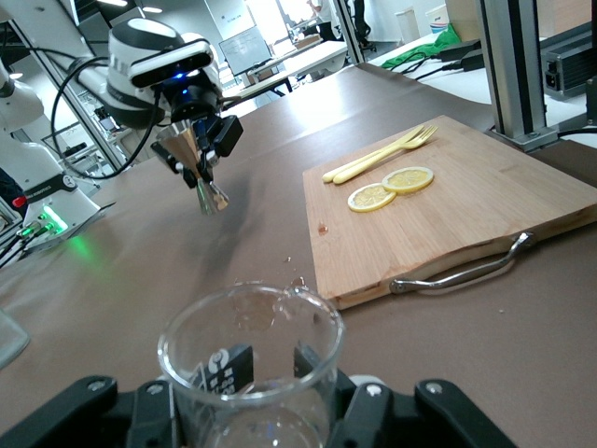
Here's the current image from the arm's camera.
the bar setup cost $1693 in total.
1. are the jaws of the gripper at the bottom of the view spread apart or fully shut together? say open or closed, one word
open
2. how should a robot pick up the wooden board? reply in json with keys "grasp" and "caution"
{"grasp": "hold it by the metal handle on its edge and support the board from below", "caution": "clear the loose items off the top first and keep it level"}
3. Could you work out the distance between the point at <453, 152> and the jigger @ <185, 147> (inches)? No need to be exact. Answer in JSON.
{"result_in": 13}
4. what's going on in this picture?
a clear glass sits at the near gripper on a brown table, with a cutting board holding lemon slices and yellow utensils, and another robot arm to the left holding a metal tool.
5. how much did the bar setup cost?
it cost $1693.
